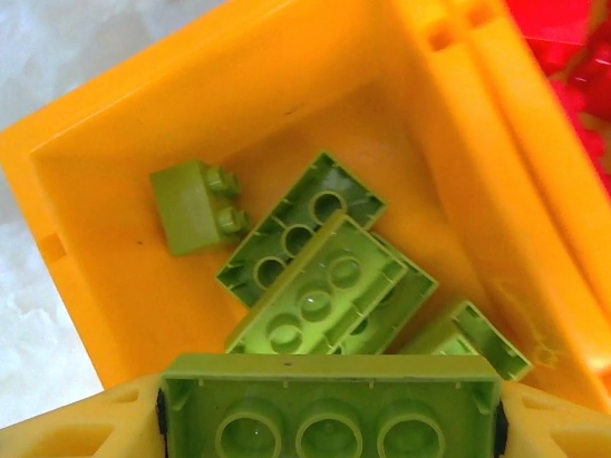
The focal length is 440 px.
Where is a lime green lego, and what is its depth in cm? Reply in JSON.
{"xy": [270, 430], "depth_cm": 8.3}
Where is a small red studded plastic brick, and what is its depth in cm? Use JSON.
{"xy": [550, 11], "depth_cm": 13.9}
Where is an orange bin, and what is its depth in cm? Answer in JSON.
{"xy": [467, 104], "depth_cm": 10.0}
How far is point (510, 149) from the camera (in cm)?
9.9
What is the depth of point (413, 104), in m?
0.142
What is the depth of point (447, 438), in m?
0.082
